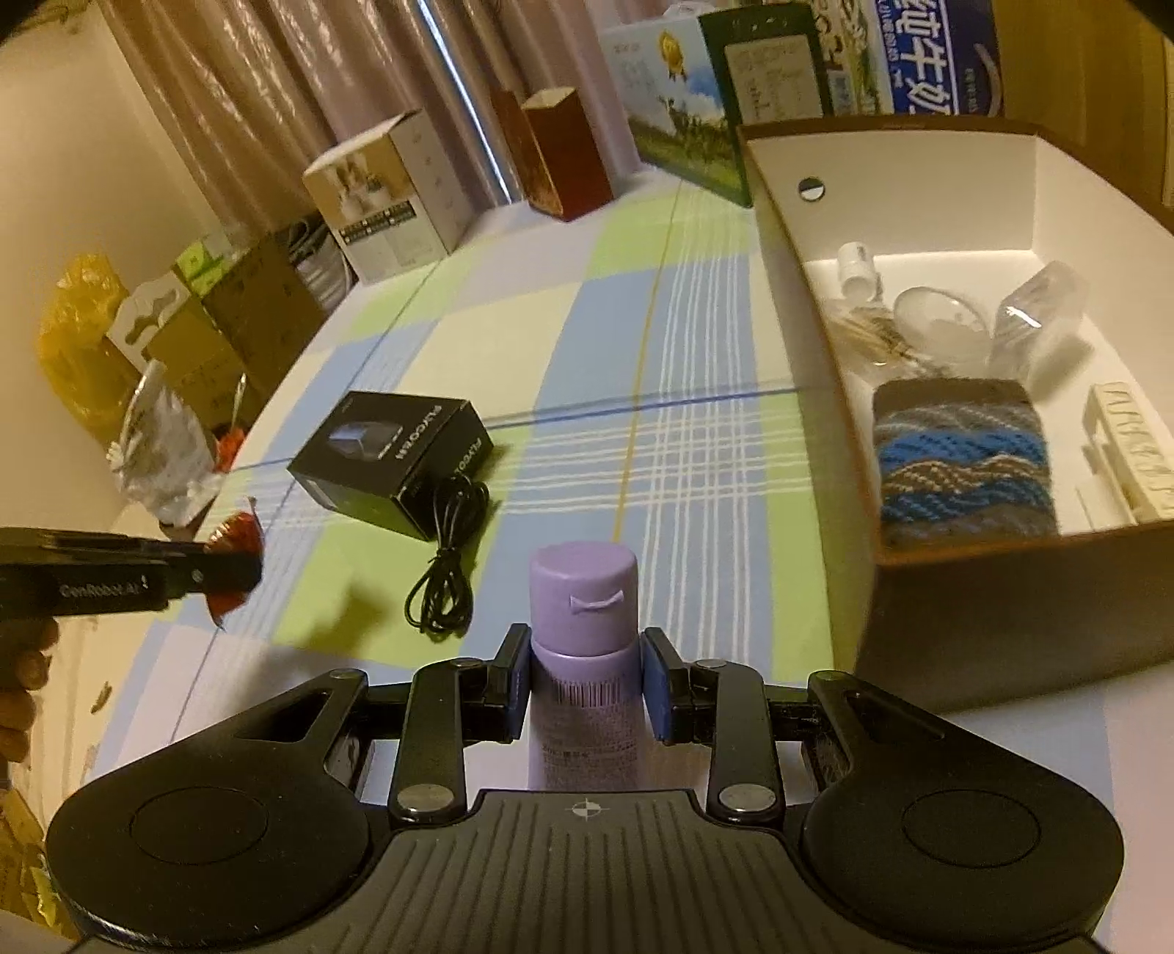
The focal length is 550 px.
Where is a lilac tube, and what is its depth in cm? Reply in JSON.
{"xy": [585, 677], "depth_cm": 11.6}
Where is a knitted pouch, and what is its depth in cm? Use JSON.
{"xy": [960, 445], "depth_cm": 19.9}
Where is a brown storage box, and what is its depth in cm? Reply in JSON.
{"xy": [955, 627], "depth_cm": 11.0}
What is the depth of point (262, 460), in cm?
44.9
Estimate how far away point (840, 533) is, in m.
0.15
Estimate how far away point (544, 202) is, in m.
0.56
